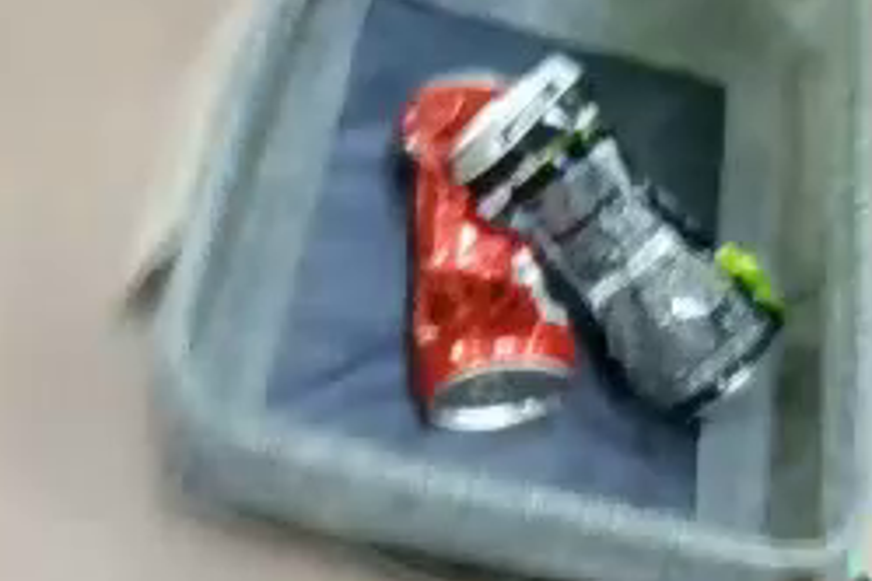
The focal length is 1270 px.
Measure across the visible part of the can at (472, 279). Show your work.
Actual span ≈ 13.3 cm
Edge pixels: (424, 86), (509, 425)
Span in the image = √((509 − 424)² + (425 − 86)²) = 349 px
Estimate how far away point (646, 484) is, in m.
0.449
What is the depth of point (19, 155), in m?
0.470
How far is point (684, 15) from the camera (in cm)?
54.0
